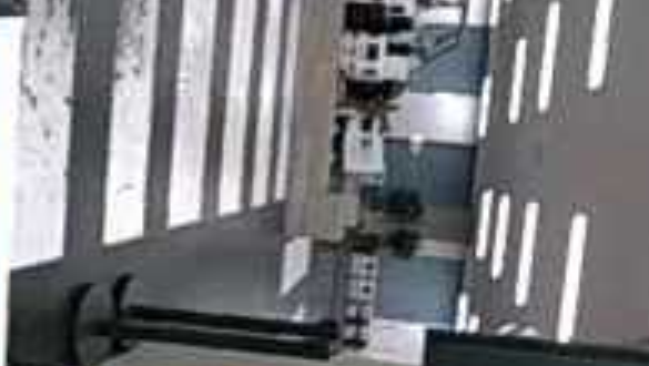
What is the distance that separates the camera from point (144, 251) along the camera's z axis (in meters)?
3.104

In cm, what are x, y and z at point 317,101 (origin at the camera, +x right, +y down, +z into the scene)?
(-7.3, -75.6, 681.5)

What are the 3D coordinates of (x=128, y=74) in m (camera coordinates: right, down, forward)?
(-0.756, -0.413, 2.755)

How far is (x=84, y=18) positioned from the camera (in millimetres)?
2366

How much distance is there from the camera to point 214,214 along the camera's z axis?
163.23 inches

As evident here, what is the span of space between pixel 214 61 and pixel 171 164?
78.2 cm

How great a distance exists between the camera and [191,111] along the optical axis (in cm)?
356.4

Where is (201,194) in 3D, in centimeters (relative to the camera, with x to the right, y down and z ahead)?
(-66.5, 6.6, 384.7)

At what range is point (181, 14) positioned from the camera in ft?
10.803

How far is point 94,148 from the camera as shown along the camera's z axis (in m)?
2.517

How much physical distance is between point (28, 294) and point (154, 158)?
3.614 ft

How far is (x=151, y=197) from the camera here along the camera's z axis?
314.2 centimetres

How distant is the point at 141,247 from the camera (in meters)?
3.067

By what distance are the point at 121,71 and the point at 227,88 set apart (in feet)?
4.968

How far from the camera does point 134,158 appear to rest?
9.512 ft

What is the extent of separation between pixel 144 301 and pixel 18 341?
1067 millimetres
